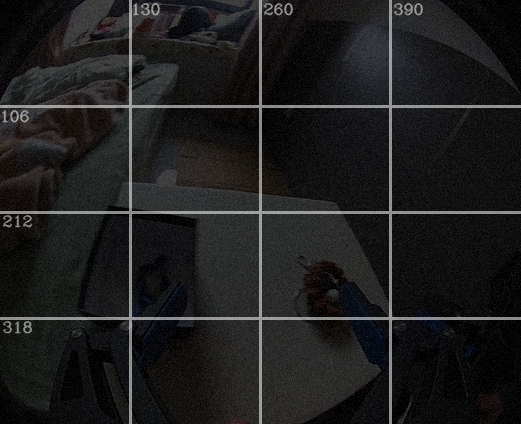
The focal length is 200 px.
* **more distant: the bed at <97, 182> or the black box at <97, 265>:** The bed
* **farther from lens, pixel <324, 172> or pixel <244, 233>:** Pixel <324, 172>
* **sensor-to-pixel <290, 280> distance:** 10.7 inches
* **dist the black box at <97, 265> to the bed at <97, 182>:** 7.0 inches
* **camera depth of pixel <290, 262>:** 11.6 inches
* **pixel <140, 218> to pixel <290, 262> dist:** 8.4 inches
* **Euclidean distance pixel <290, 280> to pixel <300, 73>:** 57.7 inches
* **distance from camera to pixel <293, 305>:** 9.8 inches
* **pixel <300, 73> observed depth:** 43.8 inches
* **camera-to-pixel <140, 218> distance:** 7.2 inches
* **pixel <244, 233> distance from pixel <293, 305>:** 4.9 inches
